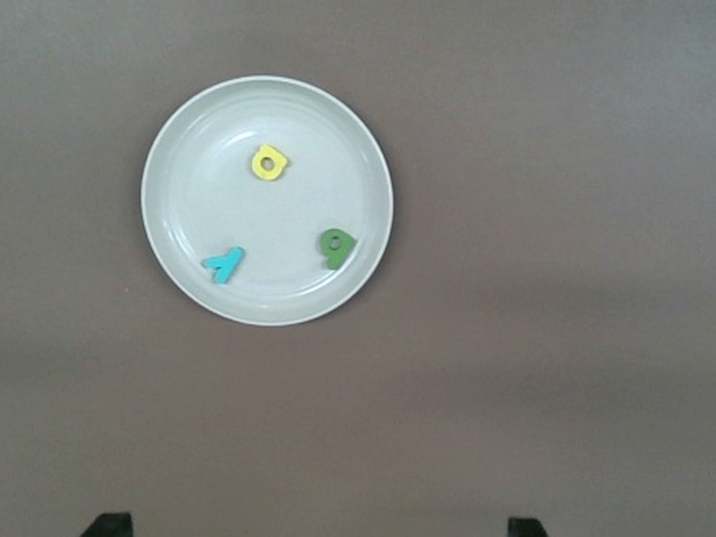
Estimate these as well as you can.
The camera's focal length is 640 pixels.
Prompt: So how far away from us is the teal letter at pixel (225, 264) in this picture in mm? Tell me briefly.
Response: Estimated at 532 mm.

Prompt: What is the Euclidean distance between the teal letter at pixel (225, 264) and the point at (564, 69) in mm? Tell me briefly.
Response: 321 mm

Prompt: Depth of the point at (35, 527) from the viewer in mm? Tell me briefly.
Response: 591 mm.

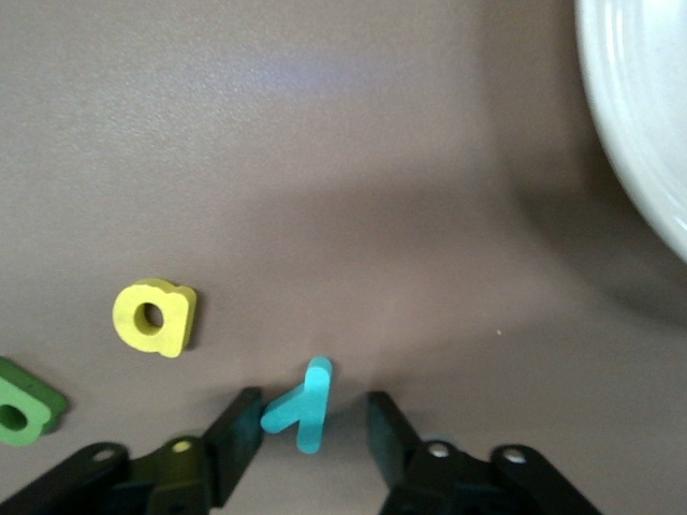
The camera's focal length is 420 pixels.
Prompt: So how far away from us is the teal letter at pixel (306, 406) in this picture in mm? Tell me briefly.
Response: Estimated at 145 mm.

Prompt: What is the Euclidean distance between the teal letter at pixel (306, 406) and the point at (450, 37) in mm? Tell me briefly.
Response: 128 mm

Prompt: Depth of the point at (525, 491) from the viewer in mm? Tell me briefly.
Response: 94 mm.

